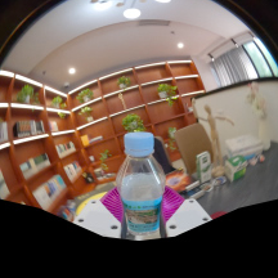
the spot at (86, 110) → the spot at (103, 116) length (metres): 0.4
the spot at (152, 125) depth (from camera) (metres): 2.3
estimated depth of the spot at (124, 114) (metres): 2.4
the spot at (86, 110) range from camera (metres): 2.1
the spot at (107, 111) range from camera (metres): 2.2
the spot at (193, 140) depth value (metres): 1.0
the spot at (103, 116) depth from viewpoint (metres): 2.4
